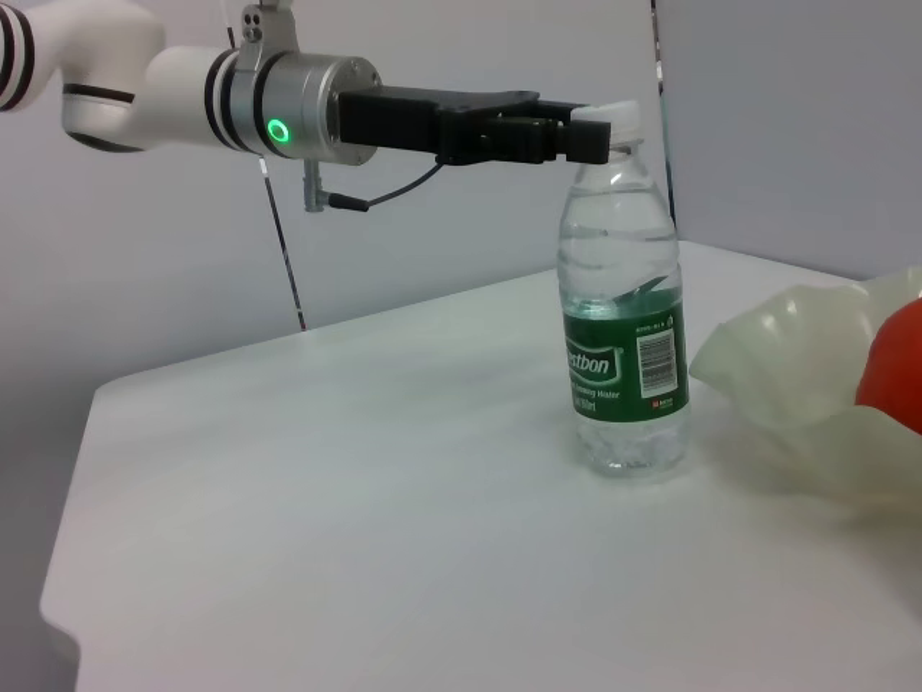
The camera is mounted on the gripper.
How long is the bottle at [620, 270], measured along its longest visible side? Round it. About 18 cm.
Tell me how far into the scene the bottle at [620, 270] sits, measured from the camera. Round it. About 40 cm.
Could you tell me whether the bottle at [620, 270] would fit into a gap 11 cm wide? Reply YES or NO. YES.
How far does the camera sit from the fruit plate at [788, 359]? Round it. About 49 cm.
